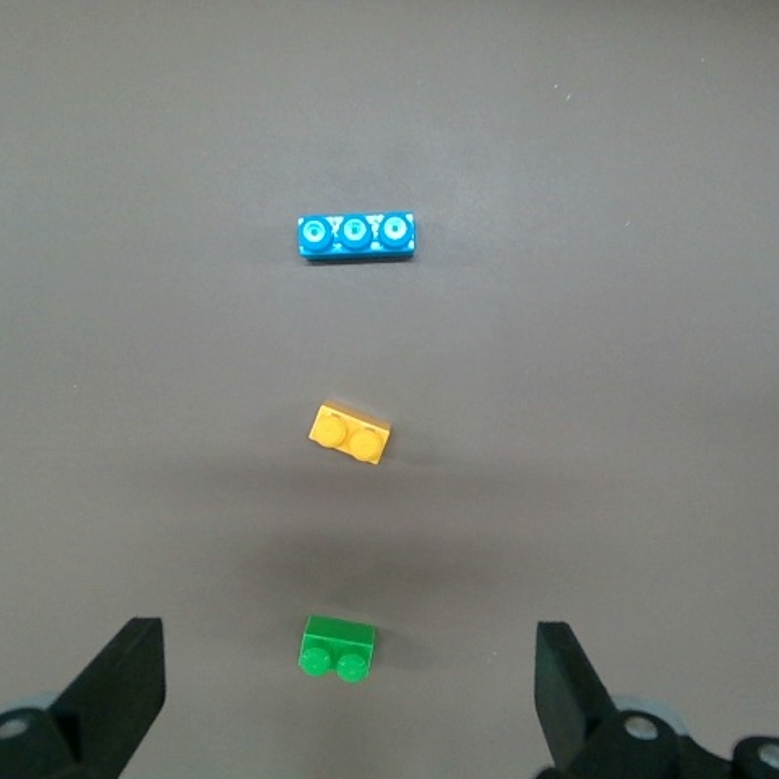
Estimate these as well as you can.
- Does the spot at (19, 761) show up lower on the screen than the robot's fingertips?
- yes
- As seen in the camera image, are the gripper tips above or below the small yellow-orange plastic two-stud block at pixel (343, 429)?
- below
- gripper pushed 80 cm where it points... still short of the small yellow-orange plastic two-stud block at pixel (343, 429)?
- no
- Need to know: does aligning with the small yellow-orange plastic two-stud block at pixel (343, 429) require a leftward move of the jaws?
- yes
